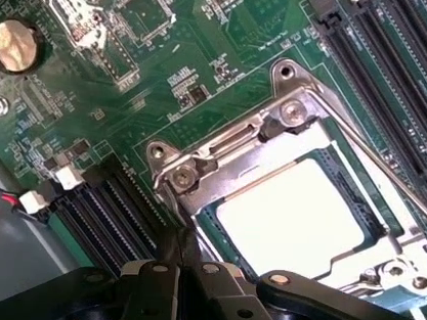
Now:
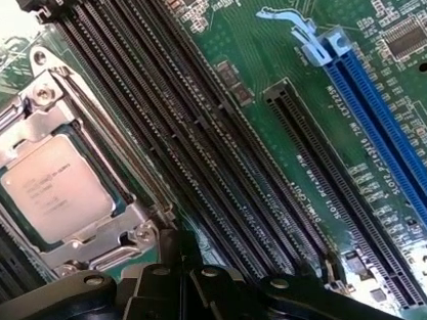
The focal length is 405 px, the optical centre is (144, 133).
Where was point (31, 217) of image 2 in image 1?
[248, 253]
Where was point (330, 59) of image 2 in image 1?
out of view
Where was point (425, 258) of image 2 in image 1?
out of view
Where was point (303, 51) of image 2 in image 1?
out of view
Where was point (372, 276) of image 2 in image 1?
out of view
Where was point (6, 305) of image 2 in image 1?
on the gripper
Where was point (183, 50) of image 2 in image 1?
out of view
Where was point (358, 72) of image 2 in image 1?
out of view
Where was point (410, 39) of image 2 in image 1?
out of view
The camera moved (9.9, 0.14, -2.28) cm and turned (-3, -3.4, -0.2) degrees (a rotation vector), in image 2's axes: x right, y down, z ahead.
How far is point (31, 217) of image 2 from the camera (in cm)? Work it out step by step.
In image 1: (248, 253)
Lens distortion: small
With the camera's turn undone = (248, 253) rotated by (3, 3.4, 0.2) degrees = (272, 232)
Shift in x = 272 - 31 = 241 px
Pixels from centre = 272 - 144 = 128 px
Depth = (focal length * move right - pixels from centre * move ahead) / shift = (405 * 9.9 - 128 * (-2.28)) / 241 = (4009.5 - (-291.84)) / 241 = 4301.34 / 241 = 17.8 cm
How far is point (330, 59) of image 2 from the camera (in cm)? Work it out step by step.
In image 1: out of view, so can't triangulate
Depth: about 11.5 cm
